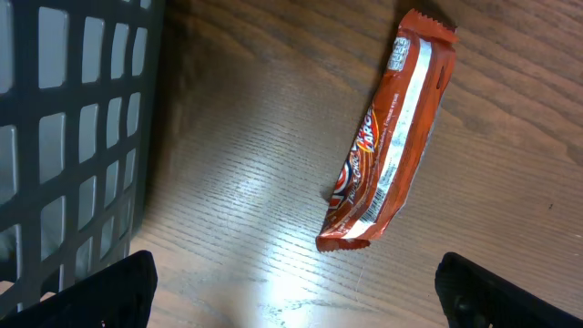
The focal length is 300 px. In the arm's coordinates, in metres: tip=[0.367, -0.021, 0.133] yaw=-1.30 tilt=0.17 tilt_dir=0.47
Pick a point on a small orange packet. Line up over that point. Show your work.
Small orange packet: pixel (373, 183)
Spot straight below the gripper: (298, 154)
Gap right in the picture ≈ 0.053 m
Gap up in the picture ≈ -0.012 m
Picture right, in the arm's axes = (cos(yaw), sin(yaw)) = (cos(-1.30), sin(-1.30)) = (0.267, -0.964)
Picture up, in the arm's axes = (-sin(yaw), cos(yaw)) = (0.964, 0.267)
Move = gap right × picture right + gap up × picture up = 0.053 × (0.267, -0.964) + (-0.012) × (0.964, 0.267) = (0.003, -0.054) m
Target = tip + move = (0.367, -0.021) + (0.003, -0.054) = (0.370, -0.075) m
Distance to move = √(0.003² + (-0.054)²) = 0.054 m
Lined up before moving (within 0.02 m)? 0.054 ≥ 0.02, so no
